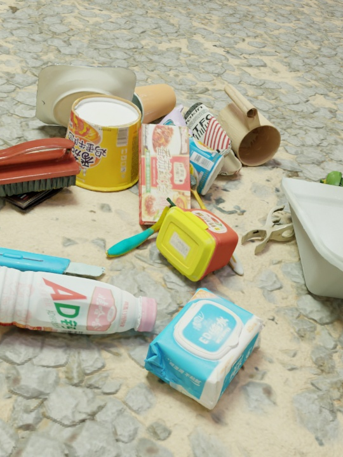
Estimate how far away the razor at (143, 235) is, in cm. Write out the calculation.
Opposite edges: (111, 257), (174, 203)
Physical size parallel to the image plane ≈ 11.7 cm
Apparent size = √((174 − 111)² + (257 − 203)²) = 83 px
Focal length ≈ 580 px
Depth = focal length × physical size ÷ apparent size = 580 × 11.7 ÷ 83 = 81.8 cm
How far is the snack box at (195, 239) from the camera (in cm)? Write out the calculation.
Opposite edges: (163, 210), (228, 262)
Physical size parallel to the image plane ≈ 11.4 cm
Apparent size = √((228 − 163)² + (262 − 210)²) = 83 px
Depth = focal length × physical size ÷ apparent size = 580 × 11.4 ÷ 83 = 79.7 cm
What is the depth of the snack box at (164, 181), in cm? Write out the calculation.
Opposite edges: (151, 124), (151, 225)
Physical size parallel to the image plane ≈ 15.1 cm
Apparent size = 225 − 124 = 101 px
Depth = focal length × physical size ÷ apparent size = 580 × 15.1 ÷ 101 = 86.7 cm
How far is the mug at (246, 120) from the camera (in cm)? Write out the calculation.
Opposite edges: (224, 89), (279, 145)
Physical size parallel to the image plane ≈ 14.0 cm
Apparent size = √((279 − 224)² + (145 − 89)²) = 78 px
Depth = focal length × physical size ÷ apparent size = 580 × 14.0 ÷ 78 = 104.1 cm
